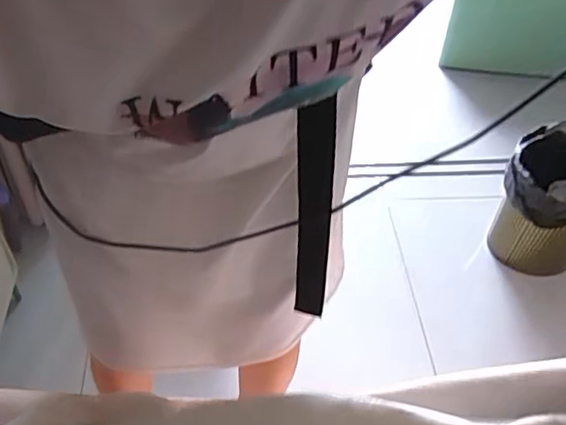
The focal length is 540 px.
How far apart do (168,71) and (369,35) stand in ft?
0.36

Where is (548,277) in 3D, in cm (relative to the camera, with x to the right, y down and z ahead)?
(61.8, 17.5, 147.3)

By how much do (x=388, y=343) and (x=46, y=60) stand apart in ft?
3.90

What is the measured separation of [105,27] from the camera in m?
0.24

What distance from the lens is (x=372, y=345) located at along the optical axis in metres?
1.32

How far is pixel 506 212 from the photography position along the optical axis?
1455 millimetres

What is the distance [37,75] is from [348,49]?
6.53 inches

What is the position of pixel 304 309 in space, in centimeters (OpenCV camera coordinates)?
(2.0, 11.6, 63.8)

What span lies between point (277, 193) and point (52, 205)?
241 mm

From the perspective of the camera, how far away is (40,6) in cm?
22.4

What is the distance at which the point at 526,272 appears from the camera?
1.49 metres

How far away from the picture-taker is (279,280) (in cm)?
64.3

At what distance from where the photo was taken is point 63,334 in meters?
1.26

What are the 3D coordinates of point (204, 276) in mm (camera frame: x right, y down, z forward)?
(-94, 75, 614)

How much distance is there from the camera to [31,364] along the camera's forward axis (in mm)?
1184

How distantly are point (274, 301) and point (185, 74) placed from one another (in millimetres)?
425

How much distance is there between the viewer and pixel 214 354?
72.7cm

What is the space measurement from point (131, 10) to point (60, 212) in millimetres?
367
